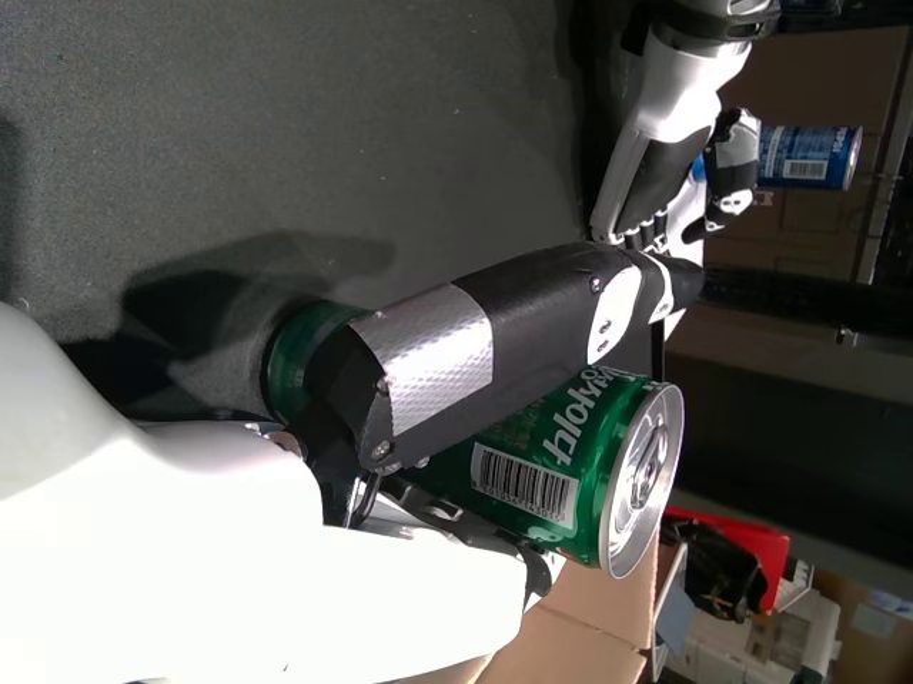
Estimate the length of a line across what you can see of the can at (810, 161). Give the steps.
Physical size ~ 5.2 cm
Endpoints: (810, 187), (811, 127)
Apparent size = sqrt((811 - 810)**2 + (187 - 127)**2) = 60 px
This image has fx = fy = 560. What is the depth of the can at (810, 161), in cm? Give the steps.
Depth = focal length * physical size / apparent size = 560 * 5.2 / 60 = 48.5 cm
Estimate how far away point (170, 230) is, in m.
0.16
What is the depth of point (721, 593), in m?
1.86
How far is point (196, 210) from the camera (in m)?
0.17
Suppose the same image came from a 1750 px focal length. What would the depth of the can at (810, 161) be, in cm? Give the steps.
Depth = focal length * physical size / apparent size = 1750 * 5.2 / 60 = 151.7 cm
